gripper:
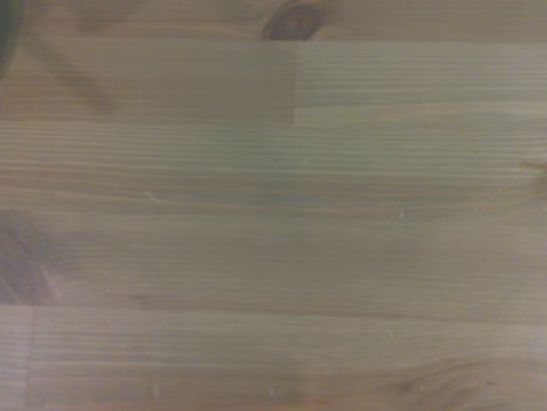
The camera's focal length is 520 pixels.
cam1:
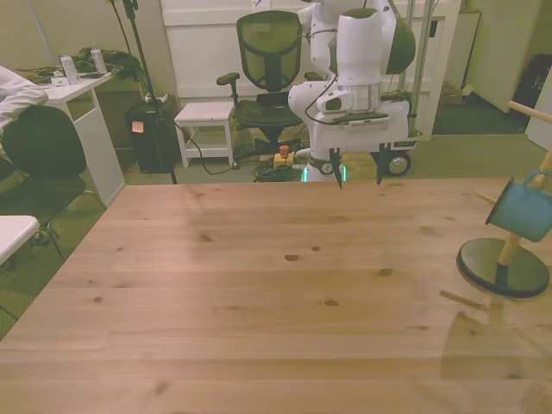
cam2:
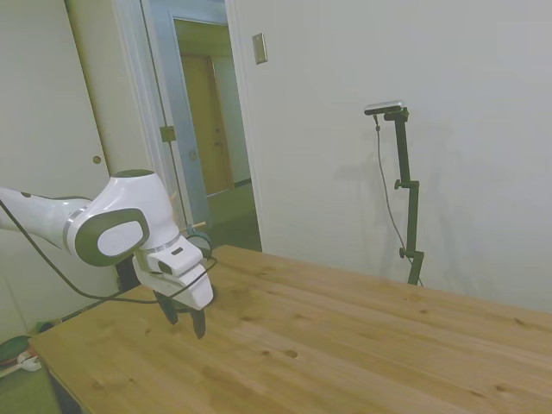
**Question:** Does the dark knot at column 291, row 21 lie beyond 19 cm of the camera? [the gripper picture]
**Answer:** Yep.

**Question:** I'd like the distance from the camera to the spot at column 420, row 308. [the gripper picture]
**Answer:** 24.8 cm.

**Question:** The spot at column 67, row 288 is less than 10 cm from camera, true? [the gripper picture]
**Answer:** Nope.

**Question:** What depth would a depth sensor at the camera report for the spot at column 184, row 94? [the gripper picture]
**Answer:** 27.1 cm.

